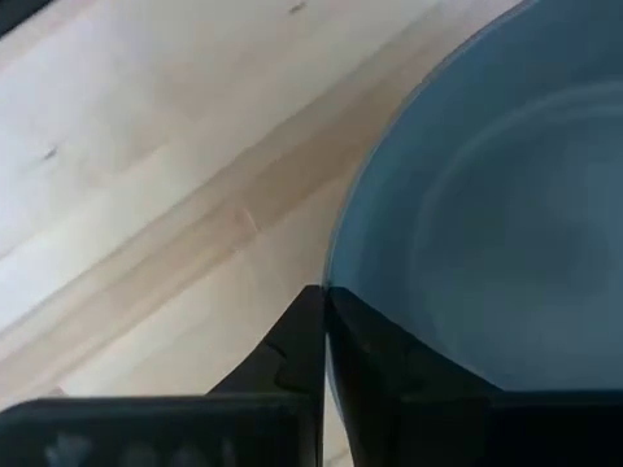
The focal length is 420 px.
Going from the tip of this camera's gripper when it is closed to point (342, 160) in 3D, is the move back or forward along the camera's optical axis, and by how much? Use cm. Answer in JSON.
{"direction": "forward", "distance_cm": 3.7}

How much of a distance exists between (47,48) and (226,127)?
0.06 m

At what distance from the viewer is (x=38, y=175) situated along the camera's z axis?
0.13m

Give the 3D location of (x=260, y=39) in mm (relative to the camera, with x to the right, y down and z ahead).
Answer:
(-17, -63, 136)

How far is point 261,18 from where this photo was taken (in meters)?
0.14

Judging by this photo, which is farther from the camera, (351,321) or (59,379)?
(59,379)

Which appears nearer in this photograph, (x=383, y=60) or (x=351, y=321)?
(x=351, y=321)

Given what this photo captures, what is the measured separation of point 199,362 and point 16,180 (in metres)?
0.09

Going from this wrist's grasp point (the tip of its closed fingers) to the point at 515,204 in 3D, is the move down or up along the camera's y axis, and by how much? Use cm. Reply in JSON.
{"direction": "up", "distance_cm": 2.7}

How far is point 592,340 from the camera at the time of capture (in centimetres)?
13.2

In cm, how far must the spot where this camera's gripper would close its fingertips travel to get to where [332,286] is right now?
0.4

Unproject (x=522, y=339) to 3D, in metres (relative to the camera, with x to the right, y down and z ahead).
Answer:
(0.064, 0.032, 0.131)

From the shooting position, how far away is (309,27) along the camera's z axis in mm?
139

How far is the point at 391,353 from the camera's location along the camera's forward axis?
7.2cm

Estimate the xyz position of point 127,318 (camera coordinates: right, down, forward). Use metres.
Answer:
(-0.063, 0.029, 0.142)

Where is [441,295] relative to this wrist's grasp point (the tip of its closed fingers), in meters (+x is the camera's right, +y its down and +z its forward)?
(0.033, 0.000, 0.018)

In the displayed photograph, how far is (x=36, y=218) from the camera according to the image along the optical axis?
132mm

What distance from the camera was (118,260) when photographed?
138 mm

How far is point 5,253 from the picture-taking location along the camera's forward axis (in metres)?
0.13

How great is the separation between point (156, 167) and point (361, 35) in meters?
0.08

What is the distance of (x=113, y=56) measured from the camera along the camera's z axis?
0.13 m

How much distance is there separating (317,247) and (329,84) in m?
0.06

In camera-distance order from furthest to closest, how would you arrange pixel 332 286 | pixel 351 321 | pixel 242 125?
pixel 242 125
pixel 332 286
pixel 351 321

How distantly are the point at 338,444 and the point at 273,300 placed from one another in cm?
6.4

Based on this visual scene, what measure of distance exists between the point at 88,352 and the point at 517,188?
0.15 metres

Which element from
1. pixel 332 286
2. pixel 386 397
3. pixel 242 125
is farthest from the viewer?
pixel 242 125
